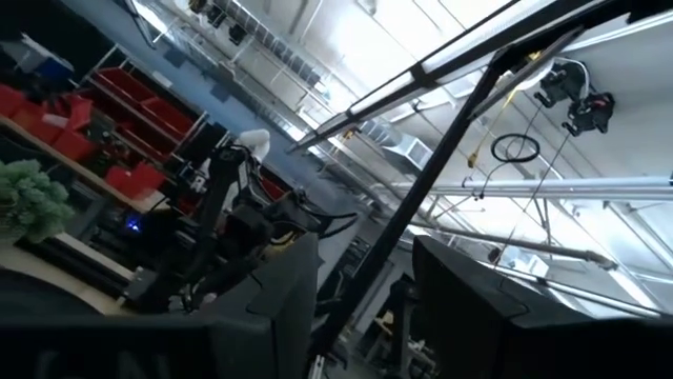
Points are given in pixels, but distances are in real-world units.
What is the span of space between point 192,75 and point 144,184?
2.695 meters

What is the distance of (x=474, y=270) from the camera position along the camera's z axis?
7.8cm

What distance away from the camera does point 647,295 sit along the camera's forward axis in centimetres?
291.0

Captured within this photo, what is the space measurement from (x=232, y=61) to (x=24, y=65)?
6.468 feet

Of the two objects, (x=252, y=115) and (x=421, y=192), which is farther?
(x=252, y=115)

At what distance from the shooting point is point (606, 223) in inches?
111.23

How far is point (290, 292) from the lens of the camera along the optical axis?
7.0cm

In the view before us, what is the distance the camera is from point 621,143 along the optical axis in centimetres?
221.2

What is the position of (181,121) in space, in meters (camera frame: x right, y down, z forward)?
(-1.674, -0.758, 3.593)

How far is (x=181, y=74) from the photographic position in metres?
4.035

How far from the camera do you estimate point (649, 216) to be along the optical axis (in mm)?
2494

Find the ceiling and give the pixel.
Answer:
(466, 156)

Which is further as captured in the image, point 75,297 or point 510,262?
point 510,262

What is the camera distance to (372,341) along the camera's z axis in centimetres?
391.7

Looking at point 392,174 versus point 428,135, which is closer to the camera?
point 428,135

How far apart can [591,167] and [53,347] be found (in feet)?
10.452

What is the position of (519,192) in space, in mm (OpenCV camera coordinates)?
(1599, -9, 2996)

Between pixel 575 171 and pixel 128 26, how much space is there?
4.763m
